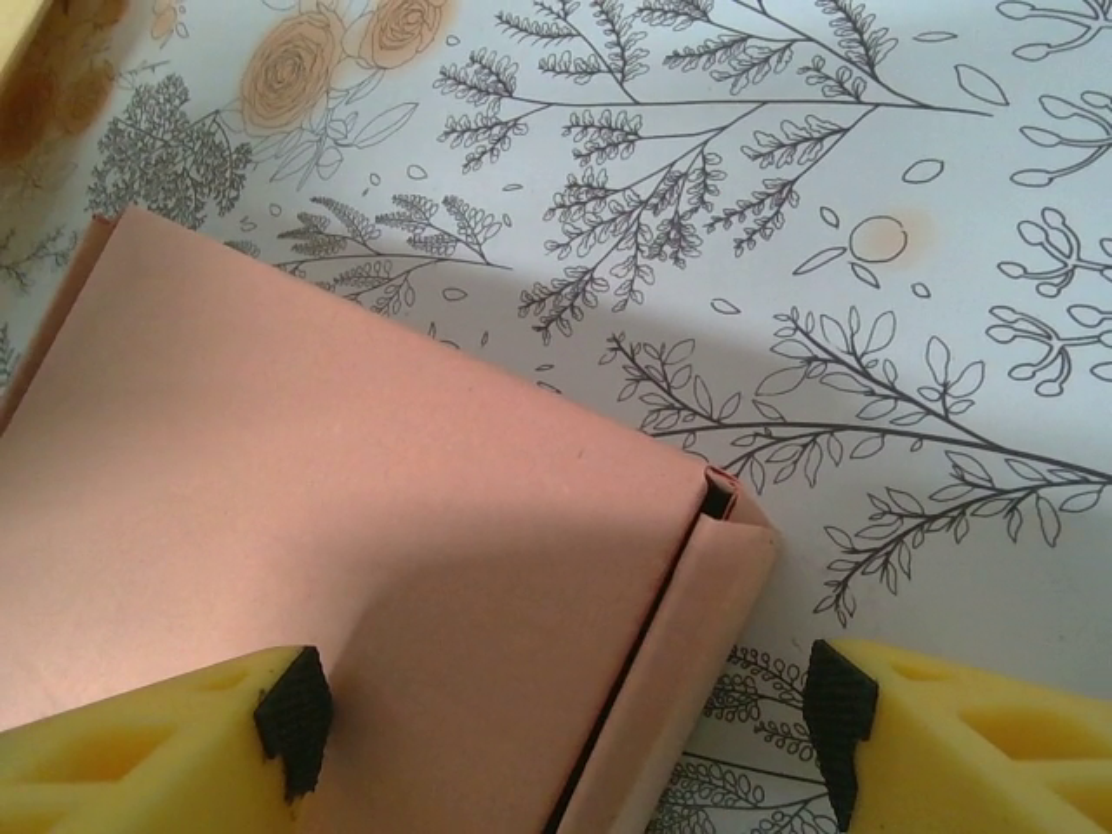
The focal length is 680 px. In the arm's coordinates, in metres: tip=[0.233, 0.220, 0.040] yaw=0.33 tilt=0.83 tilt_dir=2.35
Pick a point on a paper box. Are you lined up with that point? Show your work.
Paper box: pixel (350, 523)
Going straight down, the gripper lands at: (569, 675)
Gap right in the picture: about -0.033 m
Gap up in the picture: about 0.022 m
Picture right, in the arm's axes = (cos(yaw), sin(yaw)) = (cos(0.33), sin(0.33)) = (0.946, 0.324)
Picture up, in the arm's axes = (-sin(yaw), cos(yaw)) = (-0.324, 0.946)
Move = gap right * picture right + gap up * picture up = -0.033 * (0.946, 0.324) + 0.022 * (-0.324, 0.946) = (-0.038, 0.010) m
Goal = tip + move = (0.233, 0.220) + (-0.038, 0.010) = (0.195, 0.230) m
Distance to move = sqrt((-0.038)^2 + 0.010^2) = 0.039 m
Lined up (within 0.02 m)? 0.039 >= 0.02, so no
